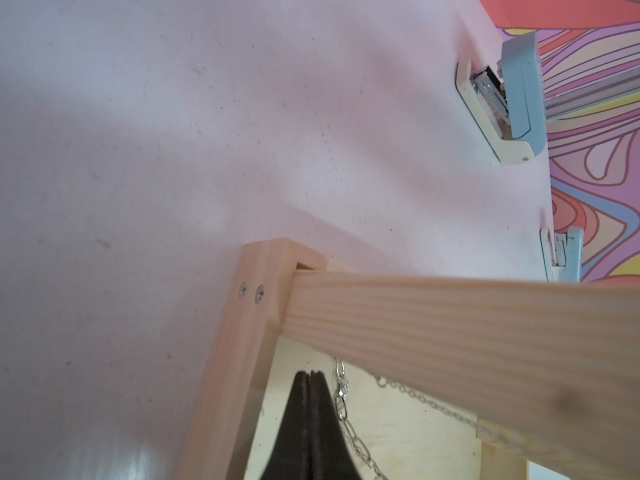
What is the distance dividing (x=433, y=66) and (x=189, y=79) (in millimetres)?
241

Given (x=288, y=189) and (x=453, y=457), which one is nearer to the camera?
(x=288, y=189)

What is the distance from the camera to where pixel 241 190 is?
123 mm

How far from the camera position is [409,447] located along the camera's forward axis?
0.197 metres

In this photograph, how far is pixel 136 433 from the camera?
0.092 meters

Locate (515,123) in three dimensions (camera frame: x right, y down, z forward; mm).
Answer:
(221, -125, 316)

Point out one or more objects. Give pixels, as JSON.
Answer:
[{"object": "top crossbar", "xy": [461, 331]}]

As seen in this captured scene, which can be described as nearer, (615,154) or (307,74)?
(307,74)

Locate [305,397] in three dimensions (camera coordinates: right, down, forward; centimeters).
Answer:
(-0.5, 4.4, 8.0)

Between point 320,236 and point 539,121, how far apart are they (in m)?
0.311

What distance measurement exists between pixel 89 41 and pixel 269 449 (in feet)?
0.555

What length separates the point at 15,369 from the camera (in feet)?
0.242

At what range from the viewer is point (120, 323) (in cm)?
9.0

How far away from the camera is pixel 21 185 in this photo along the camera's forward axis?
0.076m

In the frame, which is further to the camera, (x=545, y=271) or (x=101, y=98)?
(x=545, y=271)

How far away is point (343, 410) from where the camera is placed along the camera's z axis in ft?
0.511

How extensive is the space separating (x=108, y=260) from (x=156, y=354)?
3.6 cm

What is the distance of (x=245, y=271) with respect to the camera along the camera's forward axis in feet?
0.371
